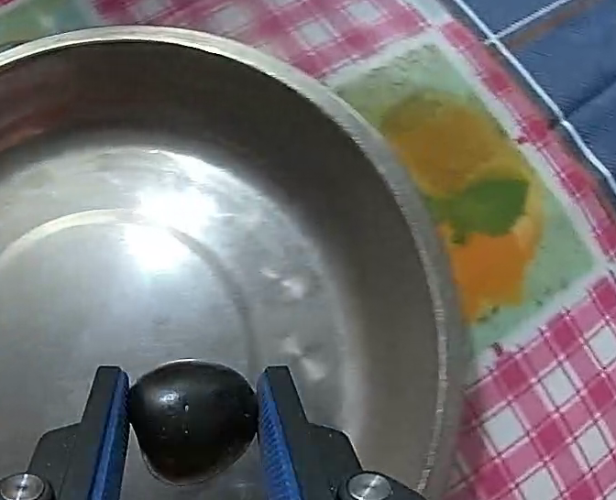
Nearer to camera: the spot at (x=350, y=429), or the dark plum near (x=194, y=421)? The dark plum near (x=194, y=421).
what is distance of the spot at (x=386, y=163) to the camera Roughly 175 millimetres.
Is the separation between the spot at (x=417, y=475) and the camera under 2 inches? No.
